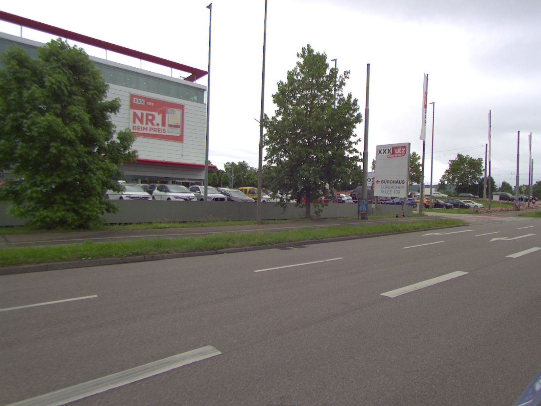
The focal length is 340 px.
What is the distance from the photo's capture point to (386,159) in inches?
1081

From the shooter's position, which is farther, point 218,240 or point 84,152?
point 84,152

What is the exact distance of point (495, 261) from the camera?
809cm

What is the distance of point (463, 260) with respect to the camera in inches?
329

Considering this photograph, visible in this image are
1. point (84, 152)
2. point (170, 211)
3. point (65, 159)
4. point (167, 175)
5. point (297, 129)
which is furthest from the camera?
point (167, 175)

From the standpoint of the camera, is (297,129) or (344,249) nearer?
(344,249)

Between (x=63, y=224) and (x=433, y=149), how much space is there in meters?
41.9

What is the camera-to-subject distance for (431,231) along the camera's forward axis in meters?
16.0

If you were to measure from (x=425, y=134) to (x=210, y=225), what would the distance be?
1966cm

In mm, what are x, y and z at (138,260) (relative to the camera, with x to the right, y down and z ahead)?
(-3278, 1380, 8564)

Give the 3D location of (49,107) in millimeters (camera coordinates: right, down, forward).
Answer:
(-7116, -2987, 11170)

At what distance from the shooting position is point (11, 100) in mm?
11166

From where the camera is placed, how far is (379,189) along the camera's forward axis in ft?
91.7

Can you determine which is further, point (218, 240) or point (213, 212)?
point (213, 212)

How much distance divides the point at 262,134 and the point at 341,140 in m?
6.37

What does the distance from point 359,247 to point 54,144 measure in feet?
33.3

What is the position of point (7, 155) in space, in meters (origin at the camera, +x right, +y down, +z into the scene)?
(-8.43, -1.46, 11.18)

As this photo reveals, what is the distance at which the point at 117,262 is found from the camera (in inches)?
324

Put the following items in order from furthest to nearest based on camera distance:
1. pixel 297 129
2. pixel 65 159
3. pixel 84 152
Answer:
1. pixel 297 129
2. pixel 84 152
3. pixel 65 159

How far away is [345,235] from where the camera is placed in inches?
530

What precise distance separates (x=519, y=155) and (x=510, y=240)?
3722cm

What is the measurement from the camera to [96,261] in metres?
8.00

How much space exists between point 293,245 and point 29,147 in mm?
9111
